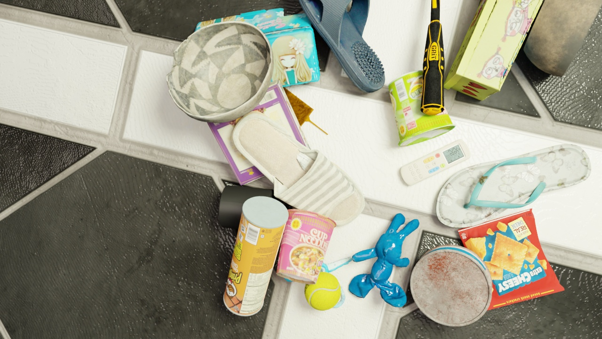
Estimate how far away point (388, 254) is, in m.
0.721
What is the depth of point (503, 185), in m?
0.707
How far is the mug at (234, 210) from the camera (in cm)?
79.6
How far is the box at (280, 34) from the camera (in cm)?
77.3
